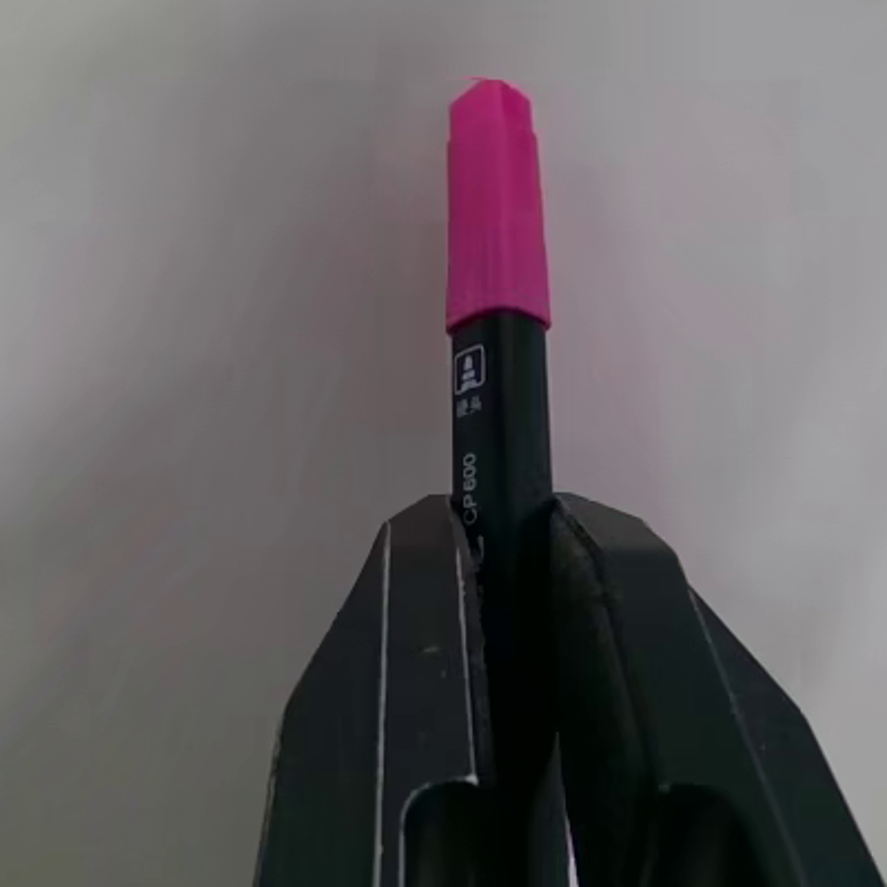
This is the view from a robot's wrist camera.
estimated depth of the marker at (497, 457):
9.5 cm
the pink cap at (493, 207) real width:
1.1 cm
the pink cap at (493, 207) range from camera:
10.2 cm
